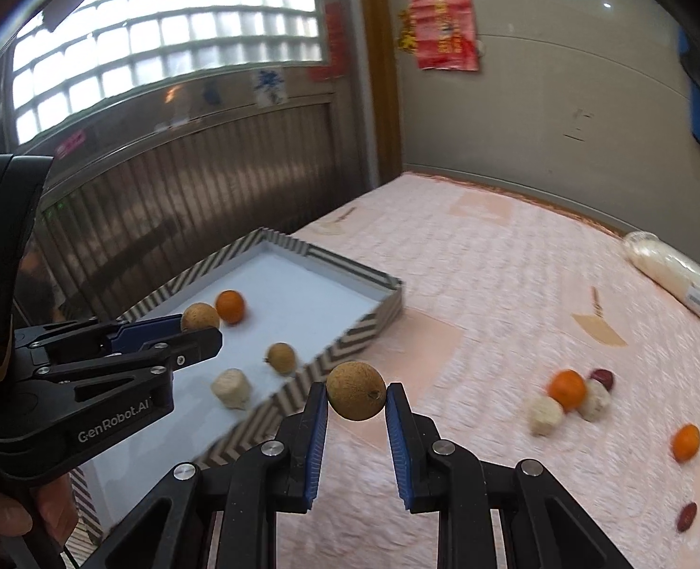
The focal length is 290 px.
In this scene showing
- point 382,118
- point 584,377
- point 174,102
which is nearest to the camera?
point 584,377

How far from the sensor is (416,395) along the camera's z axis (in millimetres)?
200

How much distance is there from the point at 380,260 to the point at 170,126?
1.234 feet

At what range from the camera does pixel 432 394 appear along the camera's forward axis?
0.653ft

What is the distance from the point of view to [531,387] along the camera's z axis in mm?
190

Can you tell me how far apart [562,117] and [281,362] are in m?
0.76

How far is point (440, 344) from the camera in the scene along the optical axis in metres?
0.24

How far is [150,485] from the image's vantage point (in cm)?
14.3

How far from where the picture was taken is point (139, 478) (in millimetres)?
147

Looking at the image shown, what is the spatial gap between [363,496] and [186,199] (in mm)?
472

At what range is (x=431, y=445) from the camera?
0.07 metres

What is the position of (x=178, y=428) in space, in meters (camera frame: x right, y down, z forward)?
(-0.140, 0.113, 0.186)

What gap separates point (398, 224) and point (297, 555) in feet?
1.36

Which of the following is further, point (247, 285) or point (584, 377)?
point (247, 285)

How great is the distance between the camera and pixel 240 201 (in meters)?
0.50

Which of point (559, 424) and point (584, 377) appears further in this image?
point (584, 377)

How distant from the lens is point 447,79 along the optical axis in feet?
1.93

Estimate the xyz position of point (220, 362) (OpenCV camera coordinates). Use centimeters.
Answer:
(-11.9, 6.8, 24.2)

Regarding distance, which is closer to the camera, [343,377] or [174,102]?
[343,377]

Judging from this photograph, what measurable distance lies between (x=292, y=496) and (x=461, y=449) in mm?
49

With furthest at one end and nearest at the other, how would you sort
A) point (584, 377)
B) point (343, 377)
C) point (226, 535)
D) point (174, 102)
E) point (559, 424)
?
point (174, 102), point (584, 377), point (559, 424), point (343, 377), point (226, 535)

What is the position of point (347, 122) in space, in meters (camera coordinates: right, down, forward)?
(-0.005, -0.404, 0.647)

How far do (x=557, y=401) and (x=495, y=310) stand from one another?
118 millimetres
